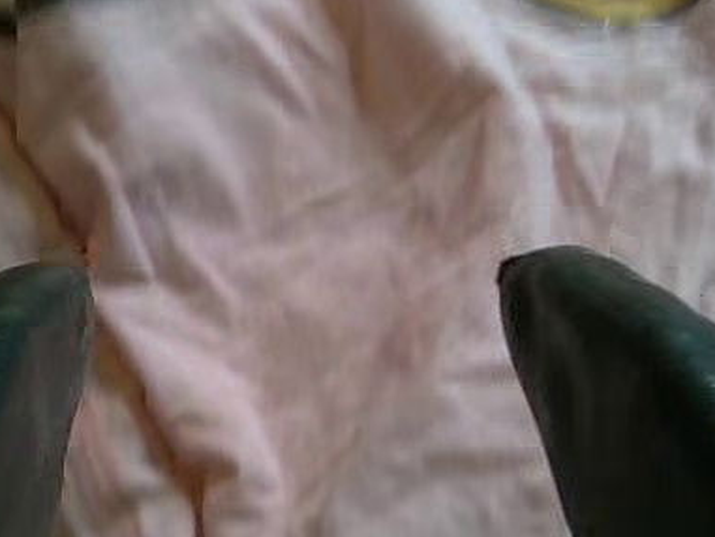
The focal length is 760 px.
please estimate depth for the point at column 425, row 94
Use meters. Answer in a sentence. In this image, the depth of the point at column 425, row 94 is roughly 0.207 m.
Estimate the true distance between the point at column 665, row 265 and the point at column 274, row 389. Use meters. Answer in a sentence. The segment joining the point at column 665, row 265 and the point at column 274, row 389 has a length of 0.094 m.
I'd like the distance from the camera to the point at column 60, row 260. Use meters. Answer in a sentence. The depth of the point at column 60, row 260 is 0.179 m.
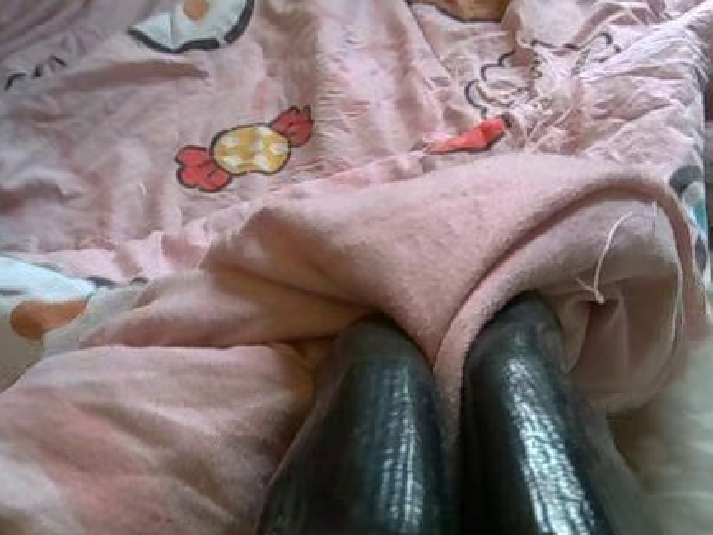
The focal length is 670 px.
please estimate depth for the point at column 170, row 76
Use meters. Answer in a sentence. In this image, the depth of the point at column 170, row 76 is roughly 0.597 m.
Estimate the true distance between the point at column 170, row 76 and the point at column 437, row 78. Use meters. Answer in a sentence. The segment joining the point at column 170, row 76 and the point at column 437, row 78 has a length of 0.231 m.
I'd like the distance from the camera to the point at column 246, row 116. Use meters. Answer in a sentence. The depth of the point at column 246, row 116 is 0.558 m.
